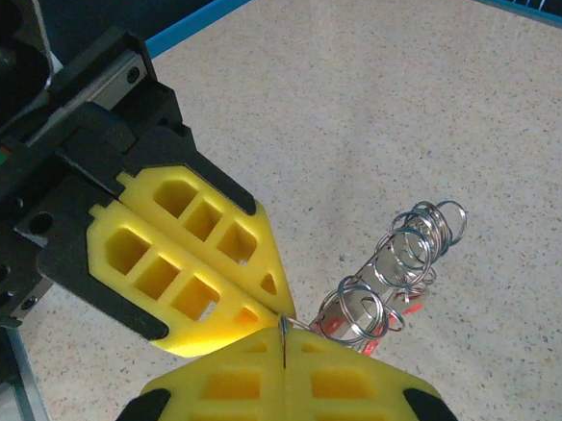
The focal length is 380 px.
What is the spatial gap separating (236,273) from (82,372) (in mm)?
304

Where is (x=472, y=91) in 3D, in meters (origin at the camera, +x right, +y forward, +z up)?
(0.225, 0.438, 0.139)

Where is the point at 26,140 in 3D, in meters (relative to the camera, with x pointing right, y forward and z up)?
(-0.075, 0.110, 0.021)

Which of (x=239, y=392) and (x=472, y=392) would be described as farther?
(x=472, y=392)

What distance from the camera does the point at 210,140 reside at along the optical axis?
0.467 m

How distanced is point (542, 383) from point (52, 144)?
334 mm

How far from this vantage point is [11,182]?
0.321 ft

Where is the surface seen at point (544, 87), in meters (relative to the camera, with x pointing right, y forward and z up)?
(0.299, 0.423, 0.139)

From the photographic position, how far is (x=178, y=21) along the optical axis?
663 millimetres

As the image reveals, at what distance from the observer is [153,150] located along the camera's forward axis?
109 mm

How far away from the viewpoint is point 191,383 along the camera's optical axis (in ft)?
0.213

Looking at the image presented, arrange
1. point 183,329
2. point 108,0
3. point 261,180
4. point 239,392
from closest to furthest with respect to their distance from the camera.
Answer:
1. point 239,392
2. point 183,329
3. point 261,180
4. point 108,0

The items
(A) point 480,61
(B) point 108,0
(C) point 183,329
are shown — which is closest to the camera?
(C) point 183,329

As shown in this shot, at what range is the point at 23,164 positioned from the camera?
10.0 centimetres

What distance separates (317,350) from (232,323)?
0.033 metres

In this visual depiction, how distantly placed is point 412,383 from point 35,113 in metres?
0.126

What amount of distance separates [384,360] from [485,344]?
0.078 metres

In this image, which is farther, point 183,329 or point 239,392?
point 183,329

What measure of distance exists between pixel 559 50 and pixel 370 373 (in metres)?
0.548

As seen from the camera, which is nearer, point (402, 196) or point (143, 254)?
point (143, 254)

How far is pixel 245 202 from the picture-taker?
0.374ft

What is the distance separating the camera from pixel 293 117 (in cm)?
46.5

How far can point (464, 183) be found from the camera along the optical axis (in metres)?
0.373
